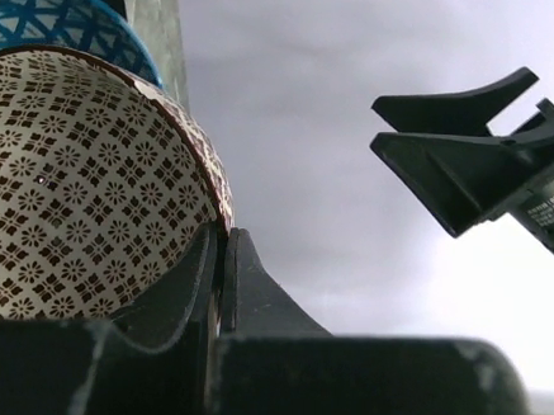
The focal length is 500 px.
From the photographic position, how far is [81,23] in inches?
8.83

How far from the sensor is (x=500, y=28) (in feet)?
1.816

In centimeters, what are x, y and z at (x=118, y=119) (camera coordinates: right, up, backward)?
(-5.5, 3.0, -16.8)

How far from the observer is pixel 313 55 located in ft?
1.936

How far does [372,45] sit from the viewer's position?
1.894 feet

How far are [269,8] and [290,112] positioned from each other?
5.13 inches

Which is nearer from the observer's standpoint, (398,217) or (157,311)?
(157,311)

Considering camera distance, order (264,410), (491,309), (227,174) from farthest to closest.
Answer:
(491,309) > (227,174) > (264,410)

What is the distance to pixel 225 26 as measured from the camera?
58.3 centimetres

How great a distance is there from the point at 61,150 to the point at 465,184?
242 mm

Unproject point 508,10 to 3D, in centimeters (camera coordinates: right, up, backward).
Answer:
(25.4, 21.6, -54.3)

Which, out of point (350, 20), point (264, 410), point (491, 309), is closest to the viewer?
point (264, 410)

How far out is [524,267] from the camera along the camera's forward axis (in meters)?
0.705

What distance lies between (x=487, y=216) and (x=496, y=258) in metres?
0.425

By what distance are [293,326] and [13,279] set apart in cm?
14.2

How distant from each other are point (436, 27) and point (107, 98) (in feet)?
1.614

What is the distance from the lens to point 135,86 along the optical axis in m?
0.139

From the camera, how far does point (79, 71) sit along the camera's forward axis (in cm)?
15.3

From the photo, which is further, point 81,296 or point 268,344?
point 81,296

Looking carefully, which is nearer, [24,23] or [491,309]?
[24,23]

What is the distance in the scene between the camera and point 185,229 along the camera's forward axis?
0.175 m

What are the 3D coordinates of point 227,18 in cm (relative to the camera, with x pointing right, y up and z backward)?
(-5.9, 22.6, -57.8)

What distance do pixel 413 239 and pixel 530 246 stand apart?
15.2 cm
